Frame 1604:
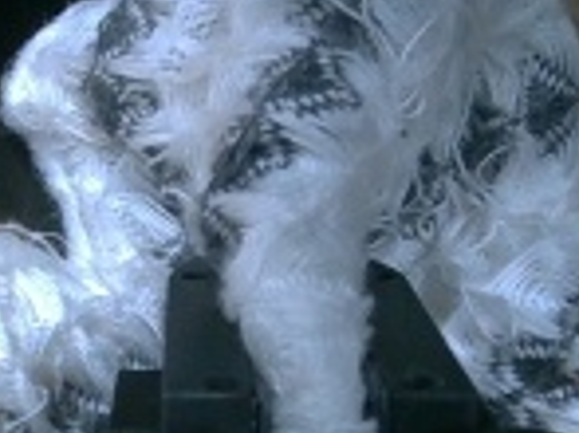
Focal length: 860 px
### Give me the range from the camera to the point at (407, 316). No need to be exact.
9 centimeters

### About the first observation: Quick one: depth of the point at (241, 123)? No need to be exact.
9 centimeters

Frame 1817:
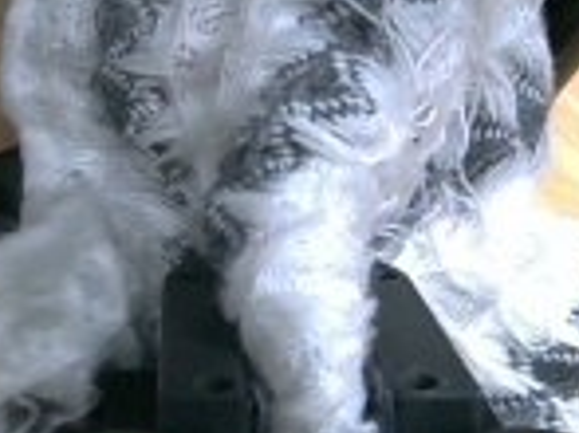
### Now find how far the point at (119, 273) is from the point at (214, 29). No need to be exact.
3 centimeters

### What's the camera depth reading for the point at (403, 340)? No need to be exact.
8 centimeters

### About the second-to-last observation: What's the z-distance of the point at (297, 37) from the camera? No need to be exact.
9 centimeters

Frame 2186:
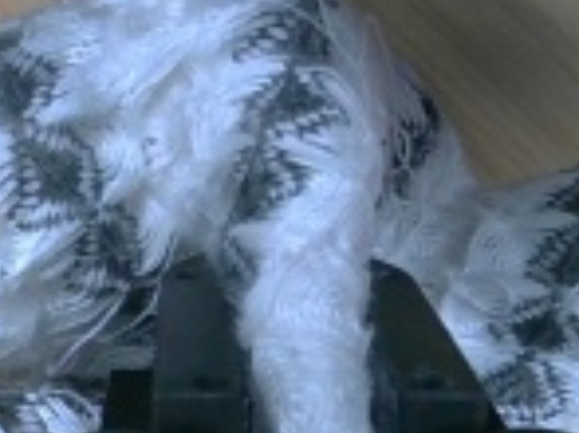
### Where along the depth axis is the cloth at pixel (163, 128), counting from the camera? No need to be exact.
9 centimeters

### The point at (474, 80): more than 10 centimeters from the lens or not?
yep

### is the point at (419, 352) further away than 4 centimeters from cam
yep

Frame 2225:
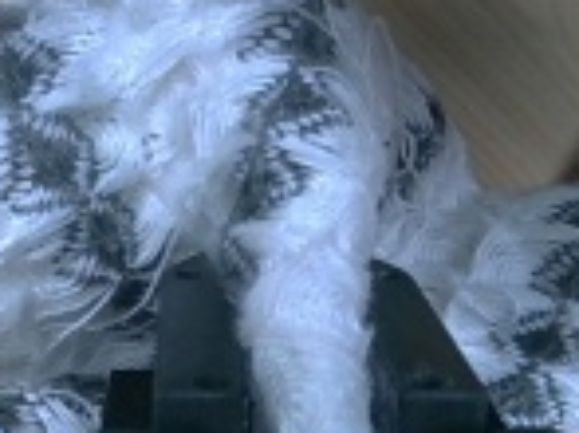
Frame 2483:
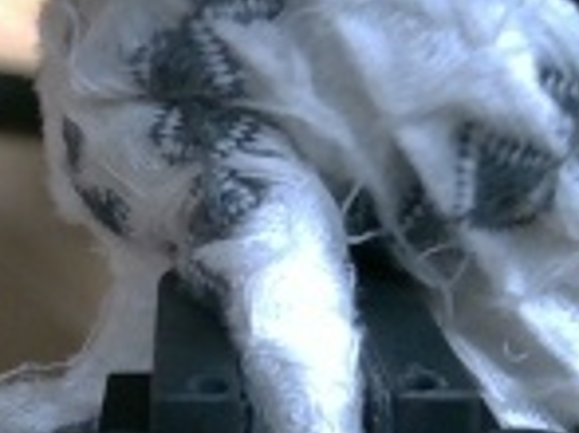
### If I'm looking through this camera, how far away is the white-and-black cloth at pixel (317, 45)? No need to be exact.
10 centimeters

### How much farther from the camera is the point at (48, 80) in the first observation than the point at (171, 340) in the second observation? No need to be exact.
3 centimeters

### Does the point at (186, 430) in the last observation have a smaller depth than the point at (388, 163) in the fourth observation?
yep

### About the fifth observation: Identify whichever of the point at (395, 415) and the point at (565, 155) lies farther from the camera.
the point at (565, 155)

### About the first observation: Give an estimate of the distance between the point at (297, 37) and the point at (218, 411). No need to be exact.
4 centimeters

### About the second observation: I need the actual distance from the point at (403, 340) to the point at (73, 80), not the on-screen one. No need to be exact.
5 centimeters

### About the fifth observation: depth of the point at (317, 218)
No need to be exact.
9 centimeters

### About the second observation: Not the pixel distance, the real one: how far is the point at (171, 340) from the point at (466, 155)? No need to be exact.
4 centimeters

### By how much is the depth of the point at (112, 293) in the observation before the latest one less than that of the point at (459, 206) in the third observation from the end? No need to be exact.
2 centimeters

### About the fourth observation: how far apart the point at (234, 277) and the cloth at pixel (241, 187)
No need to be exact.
1 centimeter

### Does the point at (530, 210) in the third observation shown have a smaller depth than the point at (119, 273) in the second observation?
nope

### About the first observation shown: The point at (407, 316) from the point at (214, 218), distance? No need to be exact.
2 centimeters

